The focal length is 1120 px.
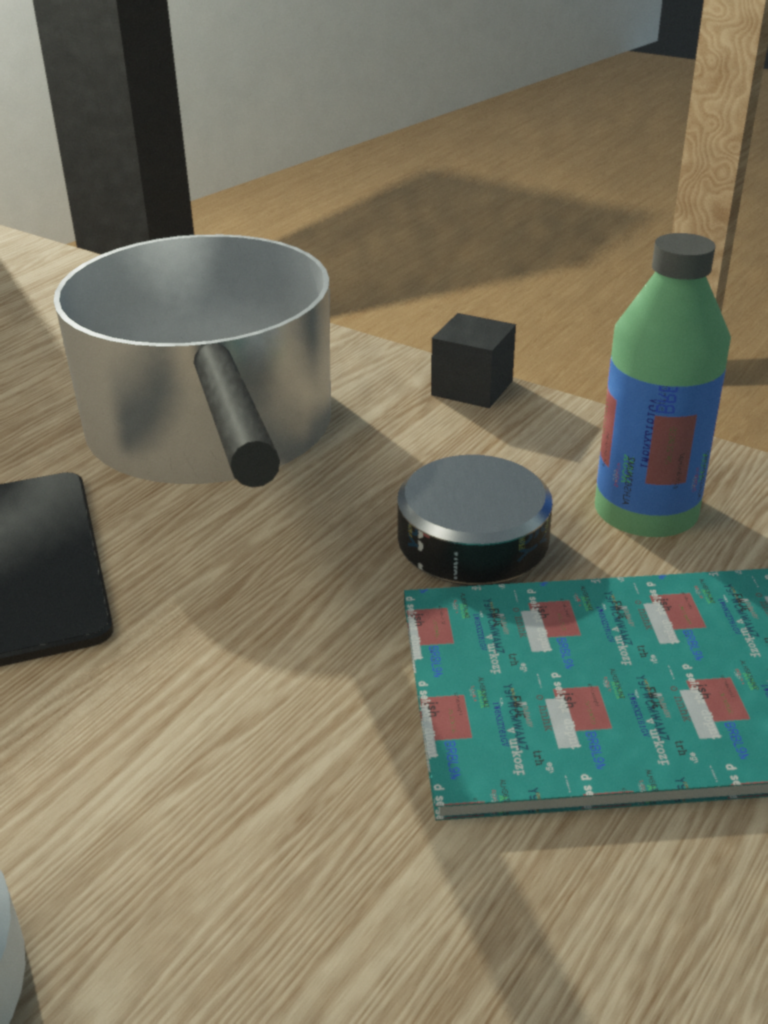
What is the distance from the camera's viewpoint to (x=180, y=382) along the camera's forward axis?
0.644 metres

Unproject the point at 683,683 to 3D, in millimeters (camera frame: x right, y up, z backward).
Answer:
(140, -80, -524)

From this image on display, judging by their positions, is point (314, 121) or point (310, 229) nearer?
point (310, 229)

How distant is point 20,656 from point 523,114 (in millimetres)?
4051

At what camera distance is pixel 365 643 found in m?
0.564

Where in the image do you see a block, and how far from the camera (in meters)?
(472, 359), 0.743 meters

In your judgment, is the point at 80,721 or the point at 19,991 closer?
the point at 19,991

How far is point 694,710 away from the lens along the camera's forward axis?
1.671 feet

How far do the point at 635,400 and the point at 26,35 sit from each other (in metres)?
2.779

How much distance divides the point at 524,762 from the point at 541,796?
2.0 cm

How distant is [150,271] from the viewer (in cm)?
76.8

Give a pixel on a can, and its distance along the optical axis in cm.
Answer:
(474, 519), 59.1 cm

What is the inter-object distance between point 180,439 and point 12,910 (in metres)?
0.321

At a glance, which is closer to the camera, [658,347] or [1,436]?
[658,347]

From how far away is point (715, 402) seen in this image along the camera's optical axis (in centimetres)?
59.6

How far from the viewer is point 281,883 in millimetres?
447

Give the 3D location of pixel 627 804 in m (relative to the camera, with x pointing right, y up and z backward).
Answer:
(0.104, -0.125, -0.476)

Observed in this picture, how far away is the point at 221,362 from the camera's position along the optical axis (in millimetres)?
597

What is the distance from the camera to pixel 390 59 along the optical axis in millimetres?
3912
